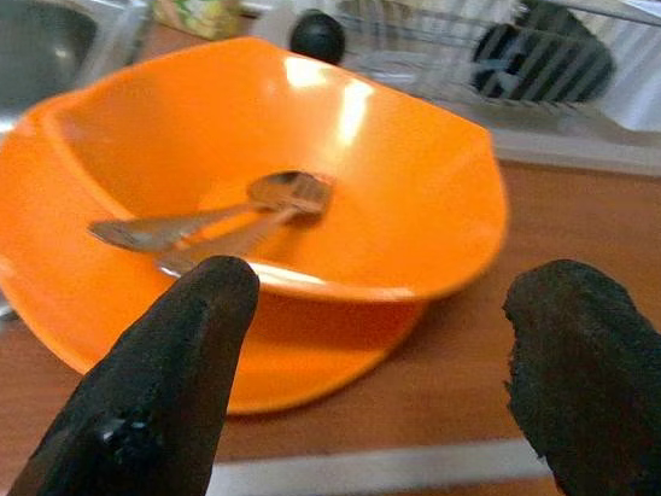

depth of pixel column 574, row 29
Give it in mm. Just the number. 452
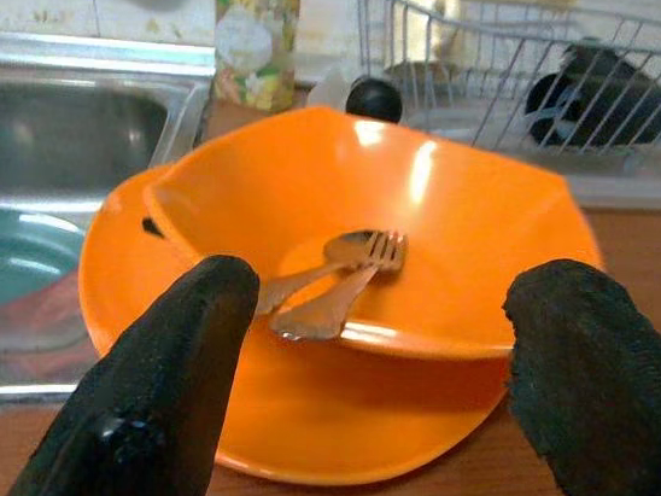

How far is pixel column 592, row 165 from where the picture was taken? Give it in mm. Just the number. 420
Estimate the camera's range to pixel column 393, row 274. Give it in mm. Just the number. 265
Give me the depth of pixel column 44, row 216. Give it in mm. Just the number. 451
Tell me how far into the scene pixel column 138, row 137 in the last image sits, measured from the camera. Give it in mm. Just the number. 504
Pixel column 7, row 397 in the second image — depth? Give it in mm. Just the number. 188
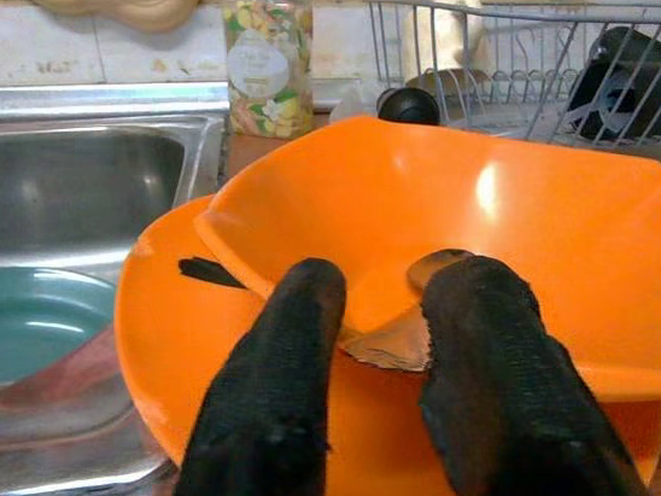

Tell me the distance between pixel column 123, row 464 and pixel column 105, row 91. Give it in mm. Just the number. 492
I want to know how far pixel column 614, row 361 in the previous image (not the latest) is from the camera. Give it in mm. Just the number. 68
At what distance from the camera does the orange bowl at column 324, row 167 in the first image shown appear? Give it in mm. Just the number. 287
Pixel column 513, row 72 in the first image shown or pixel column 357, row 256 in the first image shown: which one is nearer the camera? pixel column 357, row 256 in the first image shown
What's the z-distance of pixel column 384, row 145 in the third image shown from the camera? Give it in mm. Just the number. 261
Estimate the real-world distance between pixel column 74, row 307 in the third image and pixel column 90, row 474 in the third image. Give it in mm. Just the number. 288
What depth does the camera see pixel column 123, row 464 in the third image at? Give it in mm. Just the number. 157
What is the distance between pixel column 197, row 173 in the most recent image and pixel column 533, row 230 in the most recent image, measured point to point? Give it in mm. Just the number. 256
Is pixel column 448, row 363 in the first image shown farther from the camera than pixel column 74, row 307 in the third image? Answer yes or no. No.
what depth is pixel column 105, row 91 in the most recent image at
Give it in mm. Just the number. 542
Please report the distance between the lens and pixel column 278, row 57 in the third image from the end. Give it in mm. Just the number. 285
